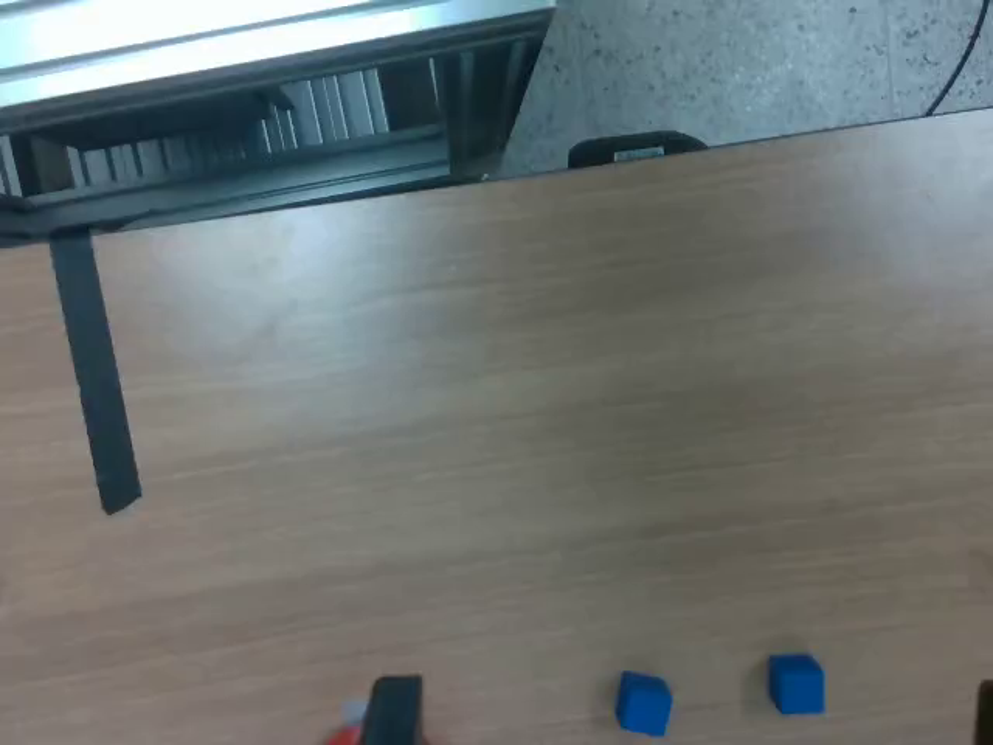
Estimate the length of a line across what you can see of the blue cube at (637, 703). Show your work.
True span ≈ 3.0 cm
Edges: (618, 699), (671, 710)
Span in the image = √((671 - 618)² + (710 - 699)²) = 54 px
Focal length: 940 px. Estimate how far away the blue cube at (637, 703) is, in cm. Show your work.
Depth = focal length · true span / span in the image = 940 · 3.0 / 54 = 52.2 cm
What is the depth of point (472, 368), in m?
0.549
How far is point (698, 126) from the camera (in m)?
1.241
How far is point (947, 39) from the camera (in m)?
1.245
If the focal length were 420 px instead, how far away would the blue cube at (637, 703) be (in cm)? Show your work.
Depth = focal length · true span / span in the image = 420 · 3.0 / 54 = 23.3 cm
